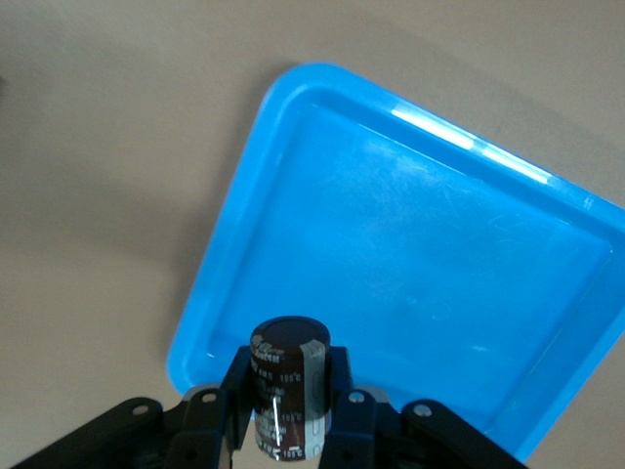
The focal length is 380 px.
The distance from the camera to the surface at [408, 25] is 248 mm.
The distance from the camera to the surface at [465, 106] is 267 mm.
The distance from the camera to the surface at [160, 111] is 251 mm.
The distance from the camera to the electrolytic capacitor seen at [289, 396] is 132 mm.
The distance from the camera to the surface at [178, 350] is 273 mm.
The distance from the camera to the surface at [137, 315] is 296 mm.
